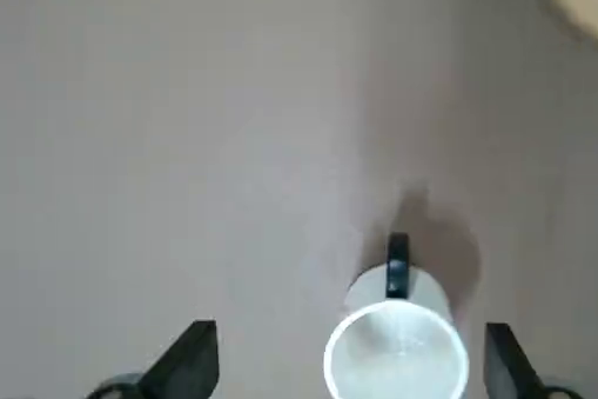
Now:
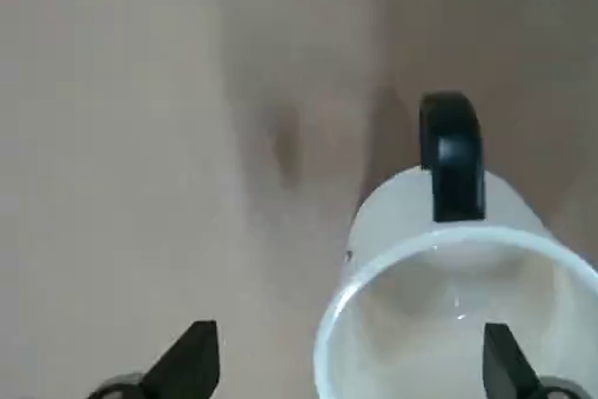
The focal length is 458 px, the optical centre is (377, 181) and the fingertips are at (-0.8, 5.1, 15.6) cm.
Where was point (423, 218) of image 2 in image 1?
[380, 294]
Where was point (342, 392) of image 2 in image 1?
[338, 381]
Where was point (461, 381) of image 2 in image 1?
[401, 380]
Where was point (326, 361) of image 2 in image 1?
[330, 363]
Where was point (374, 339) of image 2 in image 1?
[355, 353]
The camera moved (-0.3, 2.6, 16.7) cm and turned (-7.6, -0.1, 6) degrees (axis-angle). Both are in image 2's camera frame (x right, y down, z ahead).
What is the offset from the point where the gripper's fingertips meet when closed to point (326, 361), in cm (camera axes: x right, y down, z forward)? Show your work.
In image 1: (330, 363)
Lens distortion: small
With the camera's turn undone = (330, 363) rotated by (7.6, 0.1, -6) degrees = (348, 300)
Parallax in y = 300 - 361 = -61 px
Pixels from centre = 300 - 181 = 119 px
Depth = (focal length × move down - pixels from centre × move ahead) / parallax = (458 × 2.6 - 119 × 16.7) / (-61) = (1190.8 - 1987.3) / (-61) = -796.5 / (-61) = 13.1 cm
Right of the camera = (x - centre x) × depth / focal length = (326 - 377) × 13.1 / 458 = -1.5 cm
Down from the camera = (y - centre y) × depth / focal length = (361 - 181) × 13.1 / 458 = 5.1 cm
Offset = (right, down, depth) - fingertips = (-1.5, 5.1, 13.1) - (-0.8, 5.1, 15.6) = (-0.7, 0.0, -2.5) cm
Would the fingertips close on that exact spot? maybe
